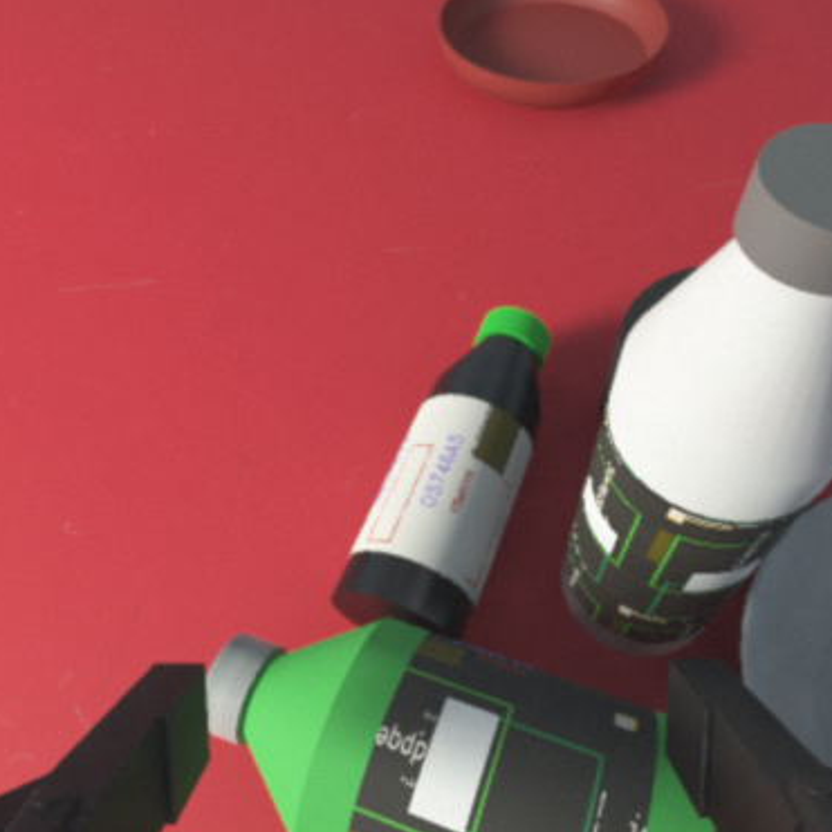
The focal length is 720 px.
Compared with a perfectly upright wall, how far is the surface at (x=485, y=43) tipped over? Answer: 90°.
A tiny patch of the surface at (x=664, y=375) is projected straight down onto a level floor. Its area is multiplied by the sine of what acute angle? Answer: 23°.
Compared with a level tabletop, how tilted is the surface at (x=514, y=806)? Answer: 13°.
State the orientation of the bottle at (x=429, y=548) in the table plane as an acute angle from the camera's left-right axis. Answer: 68°.
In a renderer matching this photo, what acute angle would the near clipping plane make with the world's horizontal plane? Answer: 35°.
